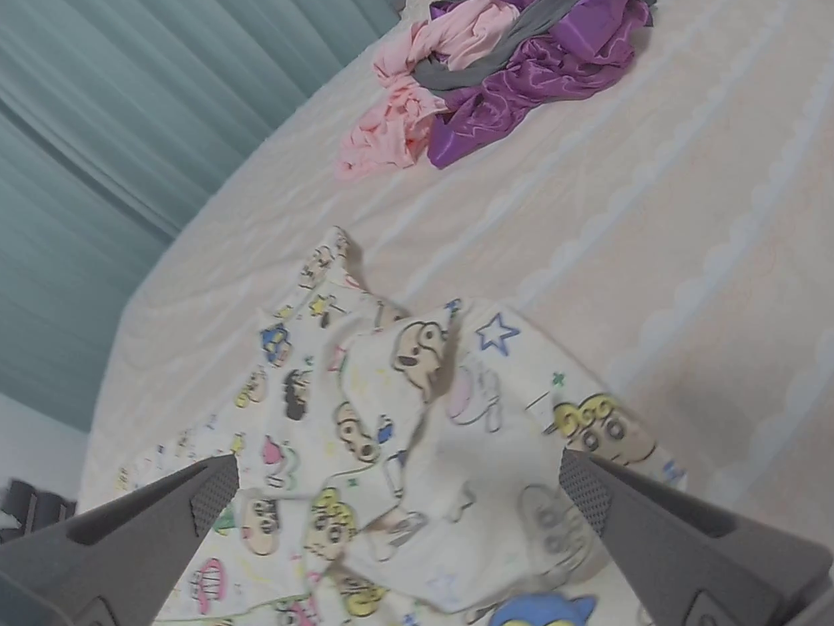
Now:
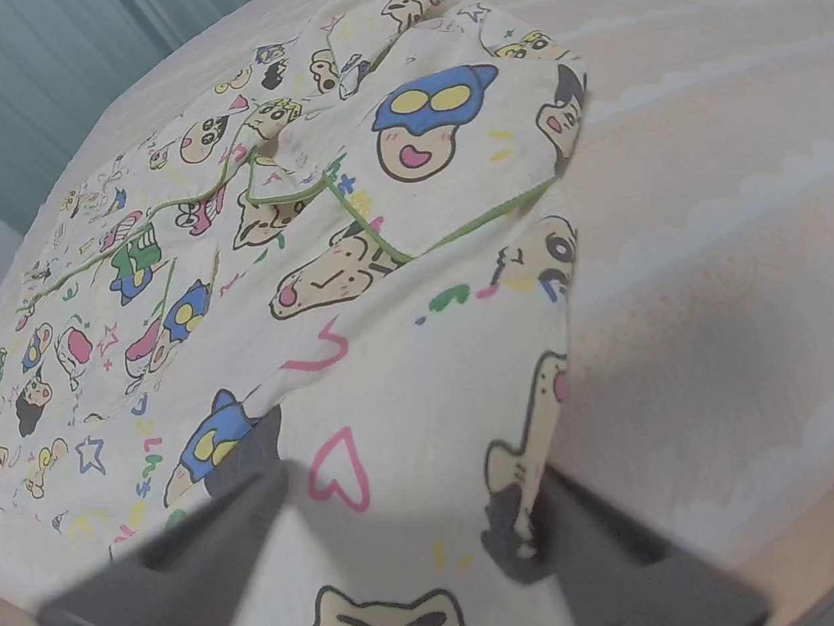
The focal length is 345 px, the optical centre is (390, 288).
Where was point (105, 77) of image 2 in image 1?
[111, 274]
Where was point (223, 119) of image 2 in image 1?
[273, 505]
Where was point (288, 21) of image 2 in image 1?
[276, 254]
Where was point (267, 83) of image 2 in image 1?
[291, 411]
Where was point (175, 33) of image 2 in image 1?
[165, 217]
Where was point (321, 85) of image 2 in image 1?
[360, 454]
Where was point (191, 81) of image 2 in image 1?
[200, 331]
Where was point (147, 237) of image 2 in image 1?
out of view
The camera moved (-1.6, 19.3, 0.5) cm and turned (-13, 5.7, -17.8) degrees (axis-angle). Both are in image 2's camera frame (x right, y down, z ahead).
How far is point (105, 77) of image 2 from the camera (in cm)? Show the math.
Same point in image 1: (111, 274)
Lens distortion: too large to triangulate
Estimated depth: about 112.8 cm
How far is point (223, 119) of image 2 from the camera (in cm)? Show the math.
Same point in image 1: (273, 505)
Lens distortion: too large to triangulate
Estimated depth: about 21.9 cm
